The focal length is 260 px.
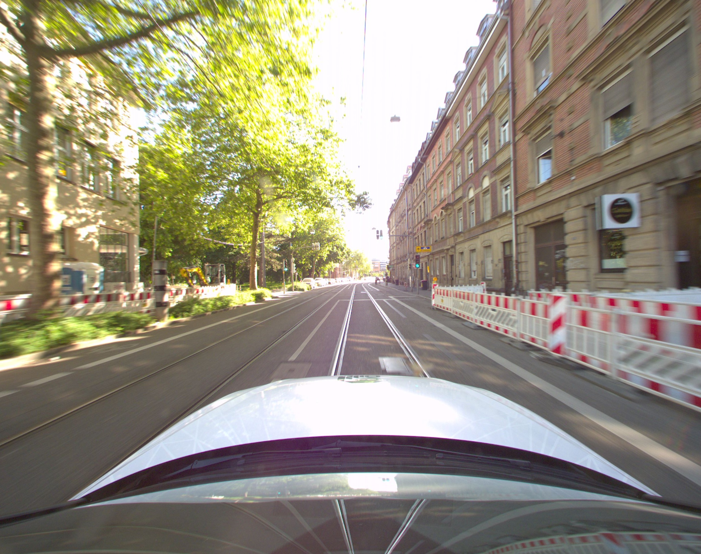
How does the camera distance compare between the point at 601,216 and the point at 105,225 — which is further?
the point at 105,225

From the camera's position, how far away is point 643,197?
6.98 meters

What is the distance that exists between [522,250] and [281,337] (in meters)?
11.3

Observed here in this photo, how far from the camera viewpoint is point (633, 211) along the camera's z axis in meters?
7.04

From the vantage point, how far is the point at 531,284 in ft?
39.0

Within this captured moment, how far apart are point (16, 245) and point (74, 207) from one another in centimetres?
321

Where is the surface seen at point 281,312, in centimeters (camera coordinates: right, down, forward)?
(-345, 169, 1232)

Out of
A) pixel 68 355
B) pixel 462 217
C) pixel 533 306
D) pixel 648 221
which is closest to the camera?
pixel 533 306

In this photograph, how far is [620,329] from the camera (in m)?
3.52

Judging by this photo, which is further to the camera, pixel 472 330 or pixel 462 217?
pixel 462 217

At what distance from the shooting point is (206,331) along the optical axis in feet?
26.5

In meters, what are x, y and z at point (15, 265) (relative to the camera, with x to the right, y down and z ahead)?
(-13.32, -0.38, 10.27)

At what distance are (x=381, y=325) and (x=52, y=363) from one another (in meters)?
7.57

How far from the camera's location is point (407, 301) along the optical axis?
1632cm

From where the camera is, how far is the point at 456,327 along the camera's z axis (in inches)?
310

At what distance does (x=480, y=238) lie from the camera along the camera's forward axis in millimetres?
16247

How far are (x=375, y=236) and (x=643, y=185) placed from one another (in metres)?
17.1

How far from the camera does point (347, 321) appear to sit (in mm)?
9525

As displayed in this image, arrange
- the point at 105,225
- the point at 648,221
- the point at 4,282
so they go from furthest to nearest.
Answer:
the point at 105,225
the point at 4,282
the point at 648,221

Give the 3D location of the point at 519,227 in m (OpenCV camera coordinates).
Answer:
(7.67, -2.19, 12.26)

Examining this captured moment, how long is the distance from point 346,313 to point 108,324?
7.70 m

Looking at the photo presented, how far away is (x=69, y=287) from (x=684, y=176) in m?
21.2

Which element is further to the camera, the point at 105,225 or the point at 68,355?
the point at 105,225
